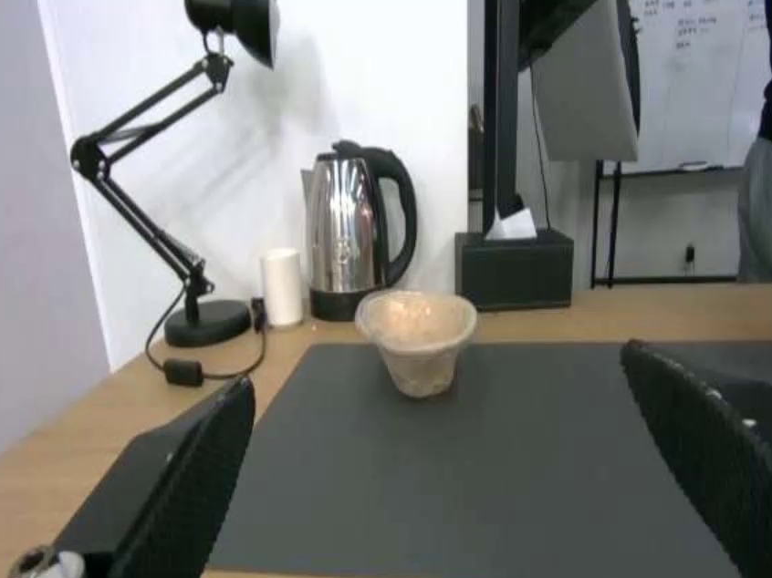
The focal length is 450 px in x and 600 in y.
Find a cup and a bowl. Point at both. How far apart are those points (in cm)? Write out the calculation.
Cup: at (281, 264), depth: about 74.0 cm
Bowl: at (418, 330), depth: about 61.3 cm
Gap across the image: about 23.7 cm
Depth gap = 74.0 - 61.3 = 12.7 cm
Distance = sqrt(gap across the image^2 + depth gap^2) = sqrt(23.7^2 + 12.7^2) = 26.9 cm
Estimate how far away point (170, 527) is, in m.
0.079
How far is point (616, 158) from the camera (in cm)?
177.0
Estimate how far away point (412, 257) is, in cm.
83.0
